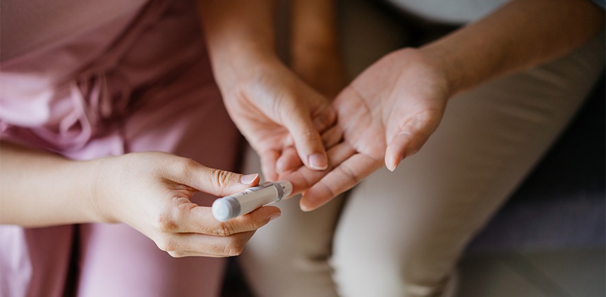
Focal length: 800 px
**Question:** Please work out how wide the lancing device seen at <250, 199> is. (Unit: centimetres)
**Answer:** 1.9 centimetres.

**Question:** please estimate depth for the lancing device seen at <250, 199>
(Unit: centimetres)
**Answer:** 67.1 centimetres.

